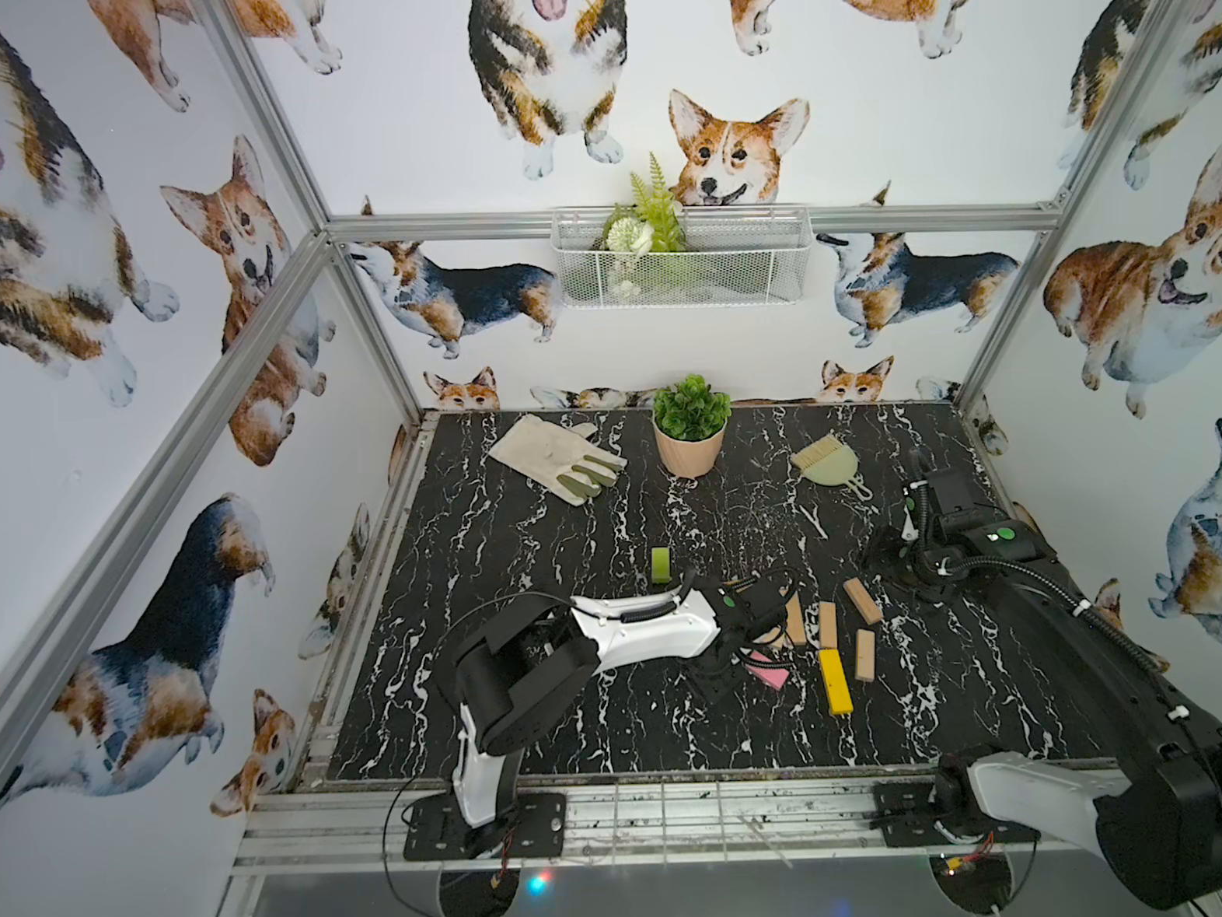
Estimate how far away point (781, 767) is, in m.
0.800
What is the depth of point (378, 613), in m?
0.951
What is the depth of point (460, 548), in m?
1.032
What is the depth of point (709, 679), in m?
0.768
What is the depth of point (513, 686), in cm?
48.7
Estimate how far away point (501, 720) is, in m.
0.471
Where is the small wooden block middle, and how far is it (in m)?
(827, 612), 0.935 m
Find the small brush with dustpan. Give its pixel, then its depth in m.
(829, 461), 1.142 m
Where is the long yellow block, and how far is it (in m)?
(838, 696), 0.852 m
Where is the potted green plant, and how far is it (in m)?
(689, 419), 1.036 m
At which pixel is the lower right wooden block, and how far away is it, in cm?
(867, 639), 90.8 cm
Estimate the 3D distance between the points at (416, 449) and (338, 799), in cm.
64.5
